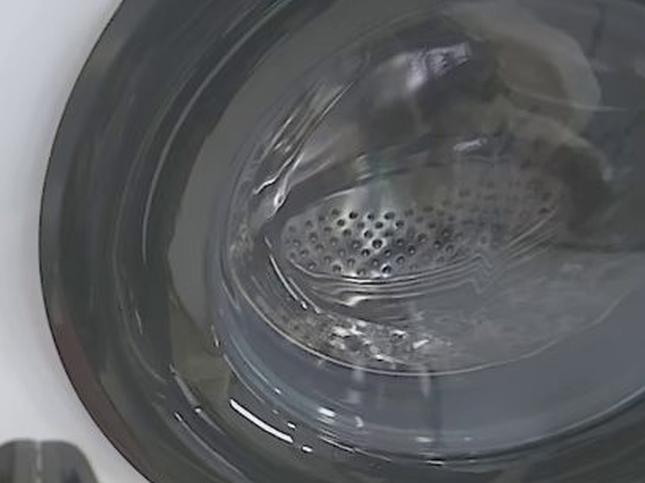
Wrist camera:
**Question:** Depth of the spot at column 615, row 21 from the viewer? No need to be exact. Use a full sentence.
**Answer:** The camera sees the spot at column 615, row 21 at a depth of 50 centimetres.

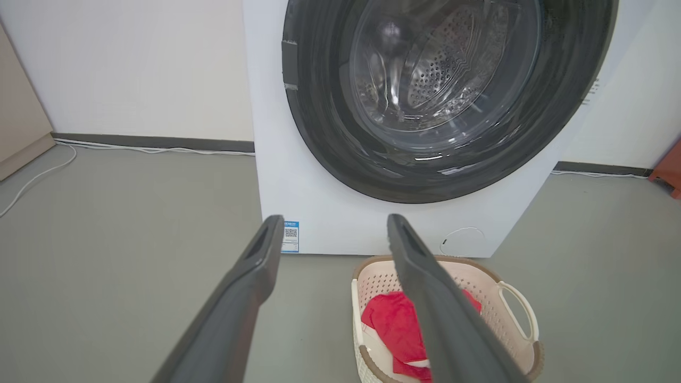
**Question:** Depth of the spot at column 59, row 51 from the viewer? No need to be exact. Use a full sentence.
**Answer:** The camera sees the spot at column 59, row 51 at a depth of 91 centimetres.

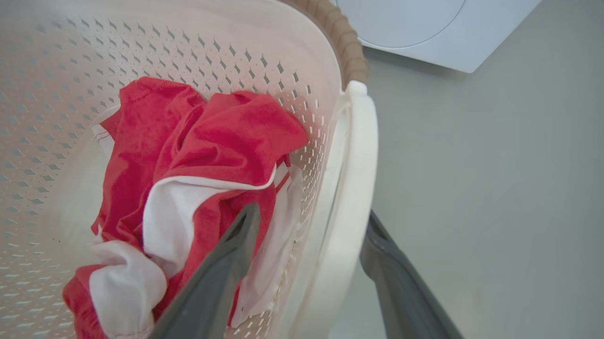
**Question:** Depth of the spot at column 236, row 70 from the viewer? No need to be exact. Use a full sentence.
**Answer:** The camera sees the spot at column 236, row 70 at a depth of 16 centimetres.

